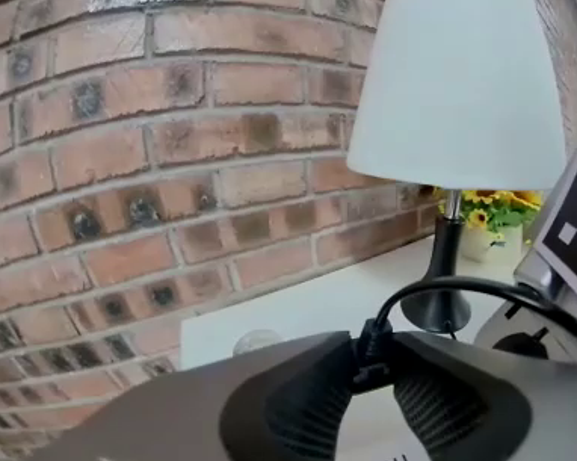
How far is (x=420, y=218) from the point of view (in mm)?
410

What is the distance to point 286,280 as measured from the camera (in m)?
0.35

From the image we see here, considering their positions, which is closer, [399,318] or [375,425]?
[375,425]

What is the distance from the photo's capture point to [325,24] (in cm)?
23.5

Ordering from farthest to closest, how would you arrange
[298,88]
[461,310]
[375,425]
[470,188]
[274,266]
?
1. [274,266]
2. [298,88]
3. [461,310]
4. [375,425]
5. [470,188]

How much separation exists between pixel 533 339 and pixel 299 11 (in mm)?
394

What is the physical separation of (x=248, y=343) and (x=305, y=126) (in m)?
0.28

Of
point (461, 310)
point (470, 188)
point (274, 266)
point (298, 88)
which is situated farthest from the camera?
point (274, 266)

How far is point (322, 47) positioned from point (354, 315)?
354mm

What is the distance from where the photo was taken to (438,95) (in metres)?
0.10

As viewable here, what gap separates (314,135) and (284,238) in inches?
5.82

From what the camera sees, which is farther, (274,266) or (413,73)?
(274,266)

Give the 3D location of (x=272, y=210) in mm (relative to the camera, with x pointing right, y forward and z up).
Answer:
(-21, 312, 26)

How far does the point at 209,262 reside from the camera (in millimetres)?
309

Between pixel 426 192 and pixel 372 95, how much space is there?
1.057 ft

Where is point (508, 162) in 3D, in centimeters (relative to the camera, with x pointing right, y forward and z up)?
(12.0, 8.5, 3.9)

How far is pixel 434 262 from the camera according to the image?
0.744ft

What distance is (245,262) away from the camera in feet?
1.07

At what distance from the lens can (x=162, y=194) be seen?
263 mm

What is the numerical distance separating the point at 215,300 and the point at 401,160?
0.30m

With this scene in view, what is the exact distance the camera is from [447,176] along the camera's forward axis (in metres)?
0.10

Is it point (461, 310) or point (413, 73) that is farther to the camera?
point (461, 310)

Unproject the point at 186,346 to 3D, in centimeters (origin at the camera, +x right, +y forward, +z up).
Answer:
(-13.2, 27.5, -14.1)
